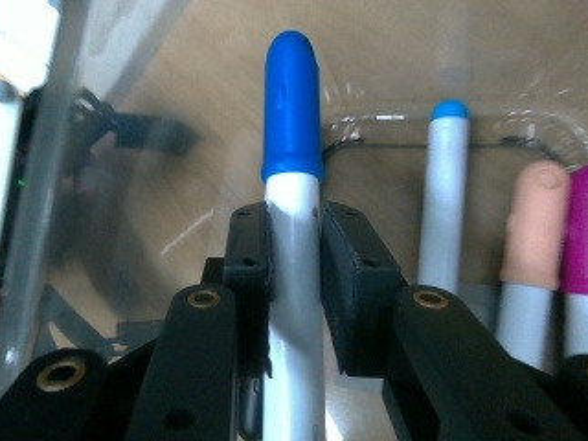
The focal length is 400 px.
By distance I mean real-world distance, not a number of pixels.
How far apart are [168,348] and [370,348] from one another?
0.04 m

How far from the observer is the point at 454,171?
0.557 feet

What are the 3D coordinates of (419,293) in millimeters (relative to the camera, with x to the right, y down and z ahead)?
(23, 14, 77)

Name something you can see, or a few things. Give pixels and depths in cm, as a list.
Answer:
- blue-capped marker (291, 138): 11.1 cm

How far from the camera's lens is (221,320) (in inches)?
2.61

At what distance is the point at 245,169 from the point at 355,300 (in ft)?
0.48

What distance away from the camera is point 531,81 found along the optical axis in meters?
0.18

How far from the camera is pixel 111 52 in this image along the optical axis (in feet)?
0.82

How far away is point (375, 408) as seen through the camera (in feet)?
0.59

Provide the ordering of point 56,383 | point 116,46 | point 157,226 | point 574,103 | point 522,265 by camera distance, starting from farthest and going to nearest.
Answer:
1. point 116,46
2. point 157,226
3. point 574,103
4. point 522,265
5. point 56,383

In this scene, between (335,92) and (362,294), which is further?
(335,92)

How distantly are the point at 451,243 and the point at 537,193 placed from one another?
3.4cm

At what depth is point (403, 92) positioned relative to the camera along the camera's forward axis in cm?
19.4

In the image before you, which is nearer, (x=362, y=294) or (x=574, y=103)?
(x=362, y=294)

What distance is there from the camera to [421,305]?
7.3 cm

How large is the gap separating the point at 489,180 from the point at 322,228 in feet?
0.35

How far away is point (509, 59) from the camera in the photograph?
183mm

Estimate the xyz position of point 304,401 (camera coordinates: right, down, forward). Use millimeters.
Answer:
(2, 40, 88)
